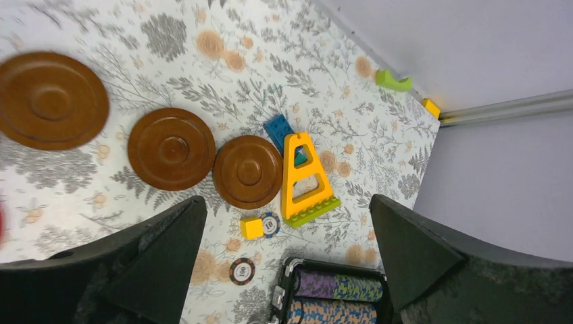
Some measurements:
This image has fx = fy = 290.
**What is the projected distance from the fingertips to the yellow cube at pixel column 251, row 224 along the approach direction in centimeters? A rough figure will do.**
12 centimetres.

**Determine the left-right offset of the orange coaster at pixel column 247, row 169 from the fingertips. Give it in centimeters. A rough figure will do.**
6 centimetres to the left.

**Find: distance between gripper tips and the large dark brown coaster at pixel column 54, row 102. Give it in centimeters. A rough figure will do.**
33 centimetres.

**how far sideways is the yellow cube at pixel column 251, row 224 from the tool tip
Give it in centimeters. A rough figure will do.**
5 centimetres to the left.

